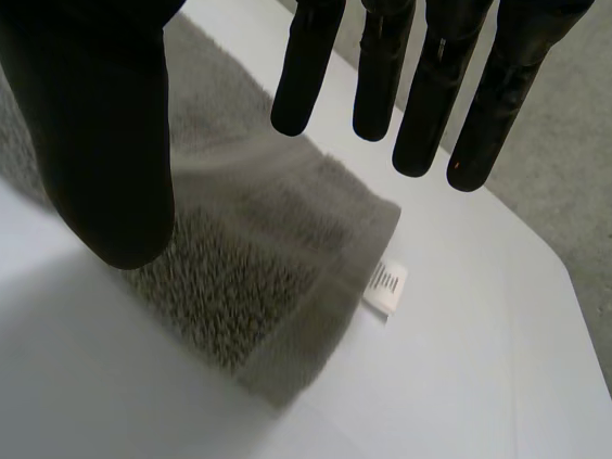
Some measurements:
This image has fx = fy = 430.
**I want to know how far the point at [403, 360] is from the camera. [cm] Format: JSON**
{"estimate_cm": 21.6}

**The point at [609, 157] is how far from the point at [570, 387], in cm? Format: JSON**
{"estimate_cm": 37.3}

**Identify whichever of the point at [585, 267] and the point at [570, 387] lies farther from the camera. Format: JSON**
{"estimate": "point at [585, 267]"}

**Estimate the distance from the camera to the point at [432, 330]. [cm] Format: JSON**
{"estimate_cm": 25.2}

